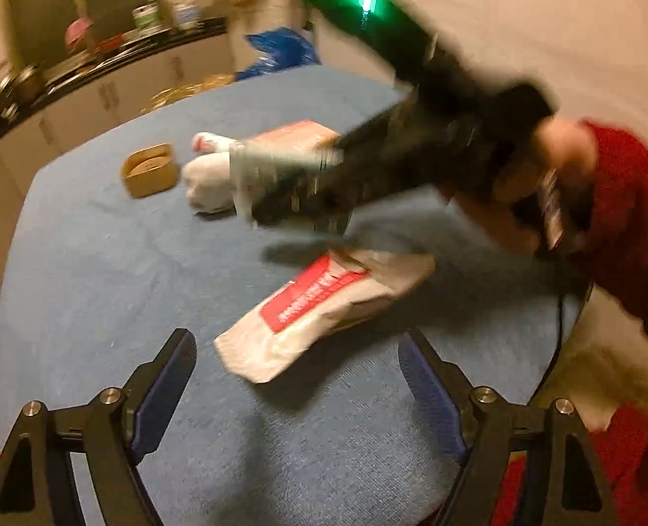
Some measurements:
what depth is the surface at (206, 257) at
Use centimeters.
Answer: 22.8 centimetres
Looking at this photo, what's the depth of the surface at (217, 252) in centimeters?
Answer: 23.1 centimetres
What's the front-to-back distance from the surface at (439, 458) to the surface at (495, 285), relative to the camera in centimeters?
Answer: 7.3 centimetres
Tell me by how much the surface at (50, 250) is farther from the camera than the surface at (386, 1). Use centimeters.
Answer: 15.1 centimetres
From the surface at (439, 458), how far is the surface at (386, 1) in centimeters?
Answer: 21.4 centimetres
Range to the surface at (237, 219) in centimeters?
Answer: 25.7 centimetres
